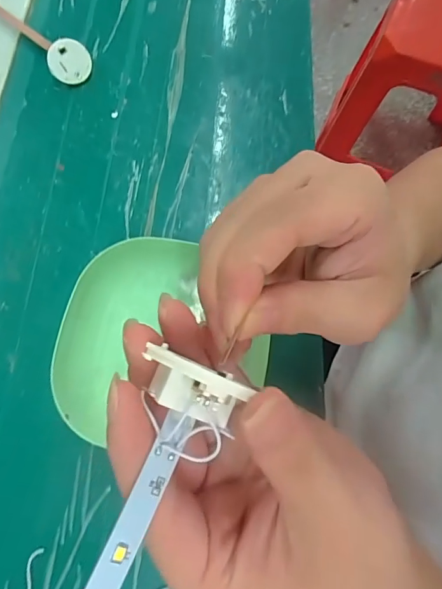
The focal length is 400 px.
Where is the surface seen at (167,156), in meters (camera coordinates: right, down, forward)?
(-0.049, -0.129, 0.343)

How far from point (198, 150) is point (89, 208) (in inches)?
4.34

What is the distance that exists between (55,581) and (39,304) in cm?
17.8

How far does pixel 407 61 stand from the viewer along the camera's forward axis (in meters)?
0.70

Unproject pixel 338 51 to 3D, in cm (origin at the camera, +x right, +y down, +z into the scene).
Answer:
(40.6, -85.8, 126.5)

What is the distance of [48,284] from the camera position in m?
0.32

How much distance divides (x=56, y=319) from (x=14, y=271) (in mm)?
54

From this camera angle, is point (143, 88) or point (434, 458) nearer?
point (434, 458)

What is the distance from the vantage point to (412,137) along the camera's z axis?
1184 mm

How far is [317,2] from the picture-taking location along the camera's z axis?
1267 millimetres

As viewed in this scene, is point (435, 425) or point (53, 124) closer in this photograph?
point (435, 425)

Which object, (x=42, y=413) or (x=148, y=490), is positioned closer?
(x=148, y=490)

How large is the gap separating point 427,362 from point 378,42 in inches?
29.05

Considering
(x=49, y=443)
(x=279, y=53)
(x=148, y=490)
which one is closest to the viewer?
(x=148, y=490)

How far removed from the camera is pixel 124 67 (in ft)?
1.19

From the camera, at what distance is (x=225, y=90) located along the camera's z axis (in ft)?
1.18

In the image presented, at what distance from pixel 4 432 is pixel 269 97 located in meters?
0.35

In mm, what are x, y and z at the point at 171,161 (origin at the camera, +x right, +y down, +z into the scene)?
(-45, -125, 344)

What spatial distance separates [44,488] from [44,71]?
35.6 centimetres

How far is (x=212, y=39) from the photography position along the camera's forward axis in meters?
0.38

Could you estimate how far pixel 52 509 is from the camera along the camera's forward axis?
0.944 ft

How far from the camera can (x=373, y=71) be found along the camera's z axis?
2.426 ft

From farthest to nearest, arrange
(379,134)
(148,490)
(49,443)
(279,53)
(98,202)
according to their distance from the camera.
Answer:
1. (379,134)
2. (279,53)
3. (98,202)
4. (49,443)
5. (148,490)
